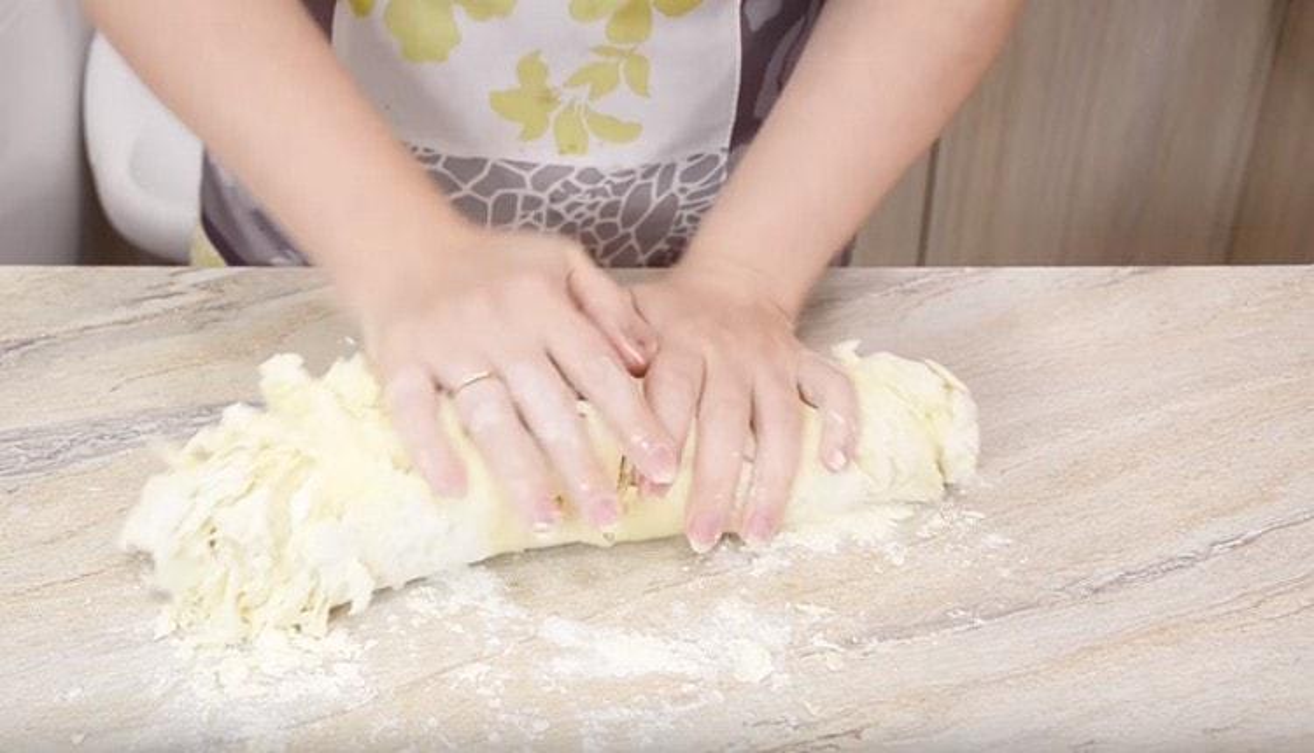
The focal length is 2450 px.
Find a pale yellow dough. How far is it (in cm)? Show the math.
Location: (381, 519)
Edge pixels: (121, 540), (976, 435)
Apparent size = √((976 − 121)² + (540 − 435)²) = 861 px
Physical size ≈ 42.0 cm
Depth = focal length × physical size / apparent size = 2450 × 42.0 / 861 = 119.5 cm
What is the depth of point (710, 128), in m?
1.553
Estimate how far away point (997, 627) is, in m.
1.190
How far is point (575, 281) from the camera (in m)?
1.273
